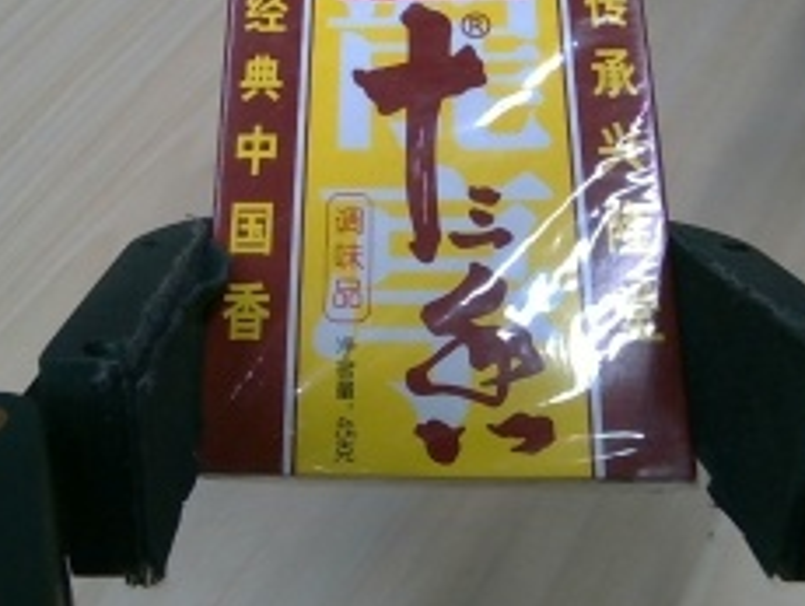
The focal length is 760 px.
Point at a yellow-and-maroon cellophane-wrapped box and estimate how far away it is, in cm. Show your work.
Position in the image: (442, 334)
Edge pixels: (222, 143), (656, 143)
Apparent size = 656 - 222 = 434 px
Physical size ≈ 5.1 cm
Distance from the camera = focal length · physical size / apparent size = 760 · 5.1 / 434 = 8.9 cm
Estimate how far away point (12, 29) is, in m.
0.283
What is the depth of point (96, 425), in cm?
6.5
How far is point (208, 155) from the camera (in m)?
0.232
